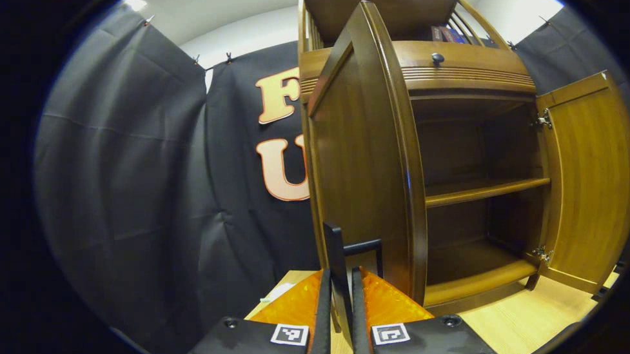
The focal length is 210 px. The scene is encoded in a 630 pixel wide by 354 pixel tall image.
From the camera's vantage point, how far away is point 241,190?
970 mm

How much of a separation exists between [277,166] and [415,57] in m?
0.71

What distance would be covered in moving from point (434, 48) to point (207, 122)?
1.04m

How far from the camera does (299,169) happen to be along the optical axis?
33.69 inches

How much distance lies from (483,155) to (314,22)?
2.860 ft

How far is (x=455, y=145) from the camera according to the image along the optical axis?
1.937 feet

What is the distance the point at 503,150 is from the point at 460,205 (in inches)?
10.65

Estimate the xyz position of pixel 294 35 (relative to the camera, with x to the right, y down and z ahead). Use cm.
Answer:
(-15.6, -95.3, 95.2)

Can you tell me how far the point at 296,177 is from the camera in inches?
33.93

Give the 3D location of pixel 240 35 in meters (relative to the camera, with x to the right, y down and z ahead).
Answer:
(-0.594, -1.166, 1.100)

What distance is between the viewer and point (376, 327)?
59mm

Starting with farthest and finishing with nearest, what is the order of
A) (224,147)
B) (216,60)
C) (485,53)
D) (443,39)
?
(216,60) > (224,147) > (443,39) > (485,53)

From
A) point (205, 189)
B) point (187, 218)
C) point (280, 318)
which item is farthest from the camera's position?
point (205, 189)

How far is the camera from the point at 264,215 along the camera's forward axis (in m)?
0.96

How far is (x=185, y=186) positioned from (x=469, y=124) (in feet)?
3.83

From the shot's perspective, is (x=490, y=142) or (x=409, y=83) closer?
(x=409, y=83)

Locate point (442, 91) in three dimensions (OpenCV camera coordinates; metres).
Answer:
(0.236, -0.185, 0.303)

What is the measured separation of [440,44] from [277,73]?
815 millimetres

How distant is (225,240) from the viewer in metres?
0.86

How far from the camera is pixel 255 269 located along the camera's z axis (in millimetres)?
908

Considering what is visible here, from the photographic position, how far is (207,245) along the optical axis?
0.78 meters

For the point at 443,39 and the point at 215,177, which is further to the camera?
the point at 215,177

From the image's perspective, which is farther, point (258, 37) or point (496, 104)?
point (258, 37)
